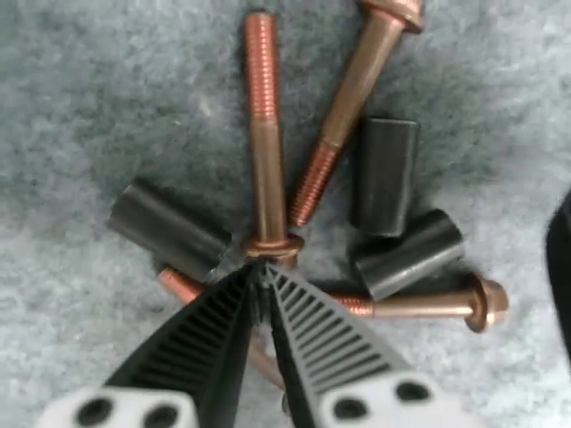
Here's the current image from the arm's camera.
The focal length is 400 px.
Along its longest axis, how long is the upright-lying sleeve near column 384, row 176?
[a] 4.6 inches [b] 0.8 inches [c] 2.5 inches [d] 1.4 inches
d
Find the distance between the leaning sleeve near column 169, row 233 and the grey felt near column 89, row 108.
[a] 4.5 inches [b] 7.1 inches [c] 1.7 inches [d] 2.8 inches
c
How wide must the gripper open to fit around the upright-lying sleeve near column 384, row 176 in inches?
0.7 inches
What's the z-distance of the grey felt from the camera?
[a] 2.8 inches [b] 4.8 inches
b
